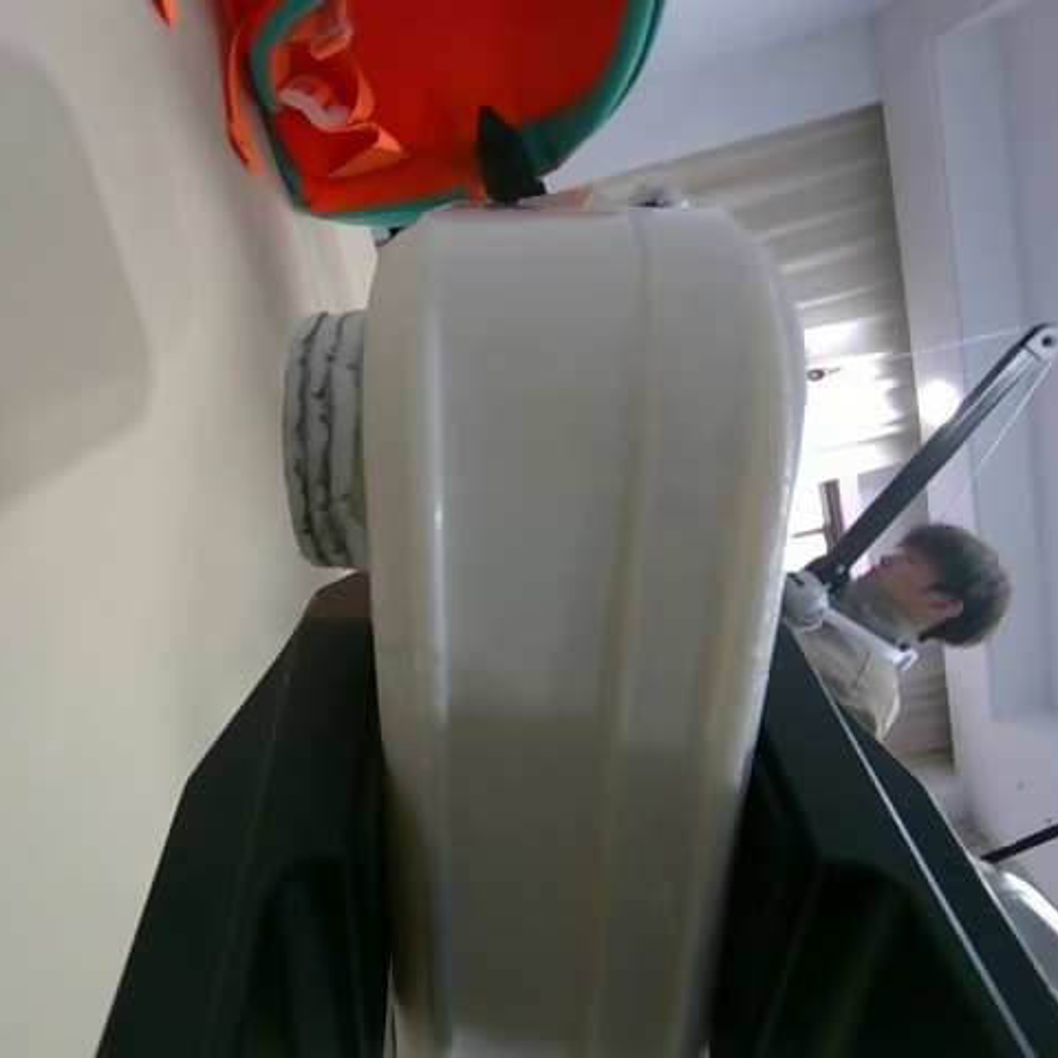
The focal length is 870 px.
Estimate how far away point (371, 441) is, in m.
0.058
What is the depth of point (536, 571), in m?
0.056
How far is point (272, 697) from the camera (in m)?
0.066
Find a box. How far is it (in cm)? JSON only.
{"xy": [563, 660], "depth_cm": 5.6}
